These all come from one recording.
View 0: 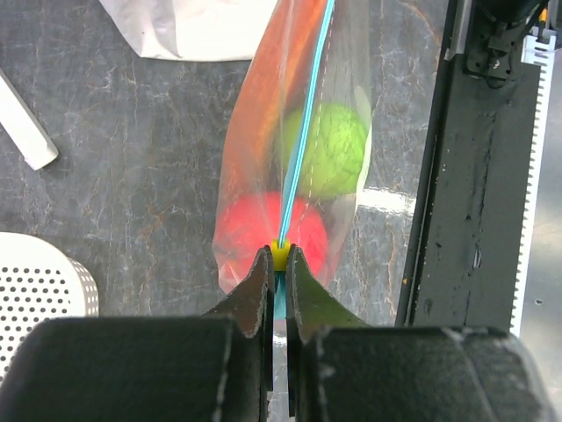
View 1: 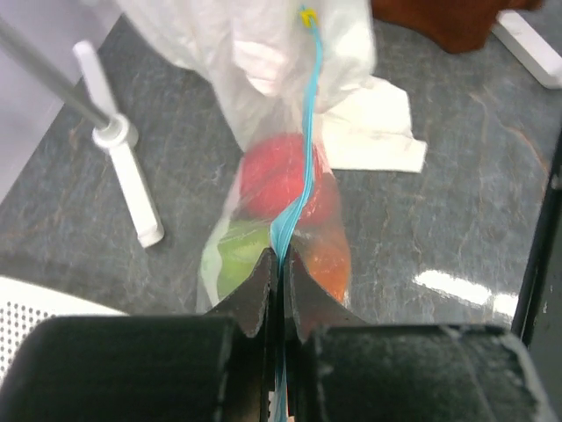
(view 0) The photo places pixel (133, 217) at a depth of 40.3 centimetres.
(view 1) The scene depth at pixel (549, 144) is 43.3 centimetres.
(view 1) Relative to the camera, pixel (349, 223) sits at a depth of 43.6 centimetres.
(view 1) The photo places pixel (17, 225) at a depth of 49.8 centimetres.
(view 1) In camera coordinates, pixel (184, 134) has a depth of 50.5 centimetres.
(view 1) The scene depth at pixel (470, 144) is 44.5 centimetres.
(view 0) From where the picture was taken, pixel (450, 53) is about 44.5 centimetres away.
